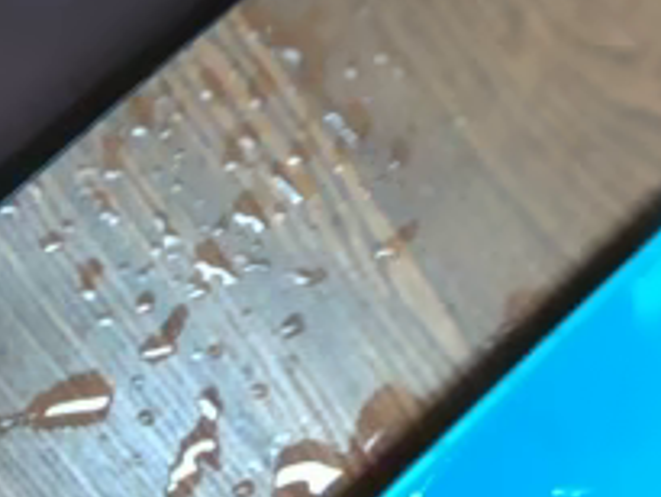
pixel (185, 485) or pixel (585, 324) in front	pixel (185, 485)
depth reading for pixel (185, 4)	30.6 cm
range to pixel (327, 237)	32.3 cm
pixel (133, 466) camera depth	29.4 cm
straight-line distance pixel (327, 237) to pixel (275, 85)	4.9 cm
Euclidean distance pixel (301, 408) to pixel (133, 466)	5.2 cm
